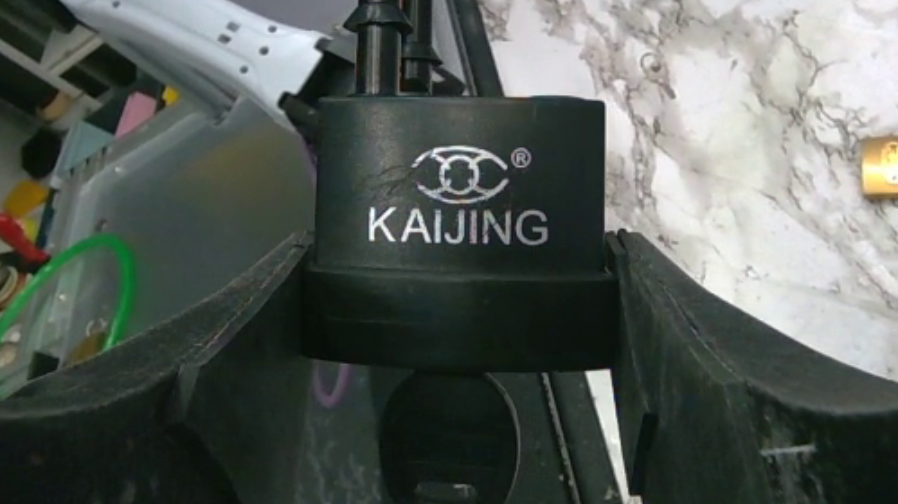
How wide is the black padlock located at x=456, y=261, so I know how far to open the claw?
5.0 cm
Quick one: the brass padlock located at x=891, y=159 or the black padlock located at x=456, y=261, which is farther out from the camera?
the brass padlock
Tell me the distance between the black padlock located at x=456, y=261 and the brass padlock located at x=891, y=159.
34.8 cm
